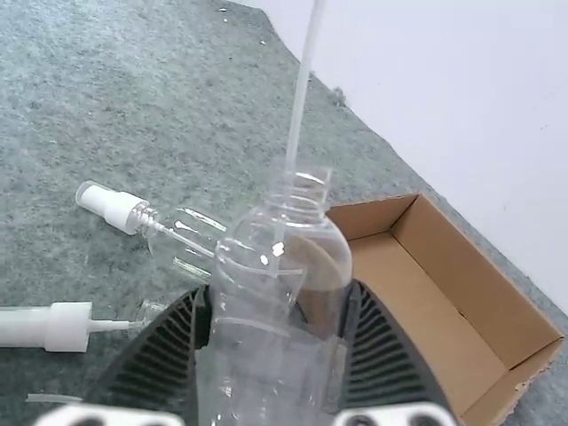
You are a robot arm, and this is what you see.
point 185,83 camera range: 431 millimeters
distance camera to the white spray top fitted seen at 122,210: 246 millimeters
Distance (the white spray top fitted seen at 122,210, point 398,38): 430 millimeters
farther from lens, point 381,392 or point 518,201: Point 518,201
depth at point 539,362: 274 millimeters
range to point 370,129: 565 millimeters
